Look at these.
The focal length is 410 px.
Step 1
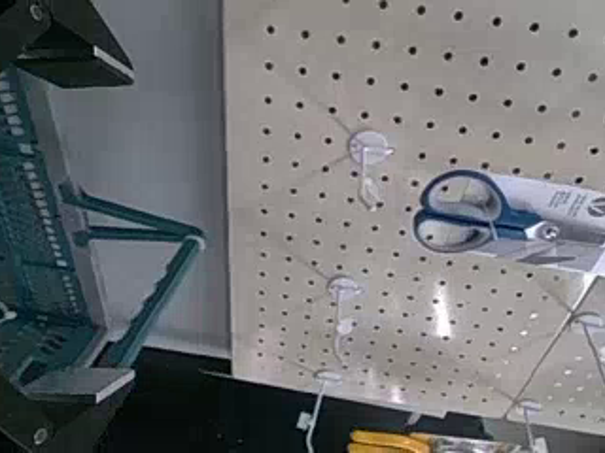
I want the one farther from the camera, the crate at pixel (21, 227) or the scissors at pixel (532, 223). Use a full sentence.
As for the crate at pixel (21, 227) and the scissors at pixel (532, 223), the farther away is the crate.
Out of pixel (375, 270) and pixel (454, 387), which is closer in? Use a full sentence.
Of pixel (375, 270) and pixel (454, 387), the camera is closer to pixel (375, 270).
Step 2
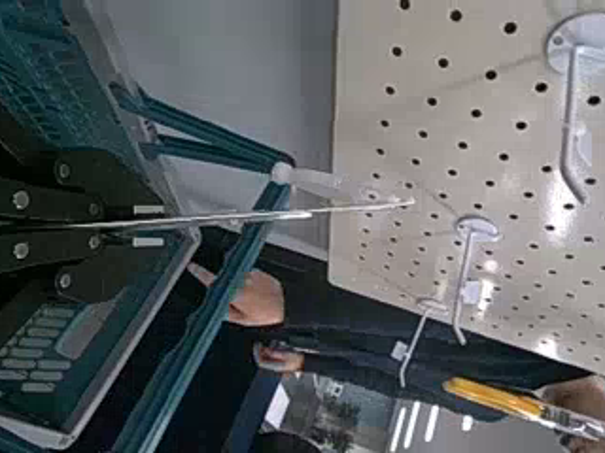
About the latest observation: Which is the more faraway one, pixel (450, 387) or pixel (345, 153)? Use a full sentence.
Of pixel (450, 387) and pixel (345, 153), the camera is farther from pixel (450, 387).
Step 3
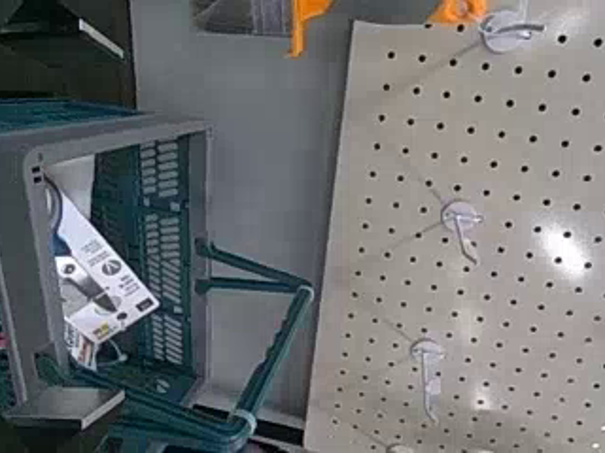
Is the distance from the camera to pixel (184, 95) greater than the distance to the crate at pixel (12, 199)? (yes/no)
yes
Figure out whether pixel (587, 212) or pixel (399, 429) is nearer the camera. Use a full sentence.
Between pixel (399, 429) and pixel (587, 212), the one more in the foreground is pixel (587, 212).
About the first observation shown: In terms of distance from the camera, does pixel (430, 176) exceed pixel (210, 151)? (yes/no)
no
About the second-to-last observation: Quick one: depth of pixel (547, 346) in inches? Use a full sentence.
Pixel (547, 346) lies at roughly 18.3 in from the camera.
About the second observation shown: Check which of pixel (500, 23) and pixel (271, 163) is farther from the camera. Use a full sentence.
In terms of distance to the camera, between pixel (500, 23) and pixel (271, 163) the larger belongs to pixel (271, 163).
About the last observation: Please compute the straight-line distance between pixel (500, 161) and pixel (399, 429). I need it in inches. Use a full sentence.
The estimated distance from pixel (399, 429) to pixel (500, 161) is 14.5 in.
